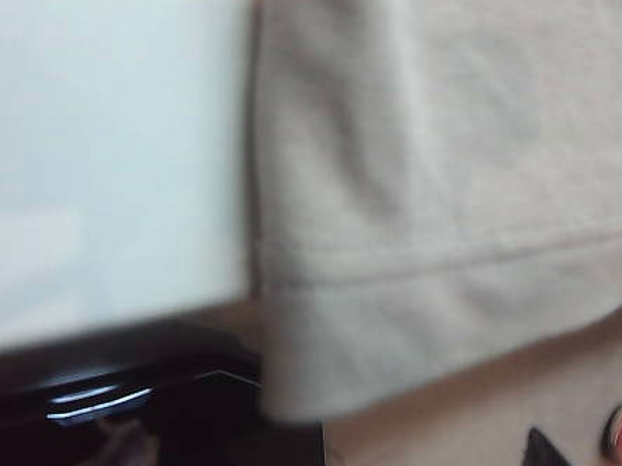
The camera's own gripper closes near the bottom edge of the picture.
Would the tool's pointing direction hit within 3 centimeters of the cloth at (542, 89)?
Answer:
no
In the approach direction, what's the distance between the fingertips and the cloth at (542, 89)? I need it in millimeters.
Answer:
60 millimeters
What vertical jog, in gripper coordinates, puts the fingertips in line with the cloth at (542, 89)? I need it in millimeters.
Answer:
35 millimeters up
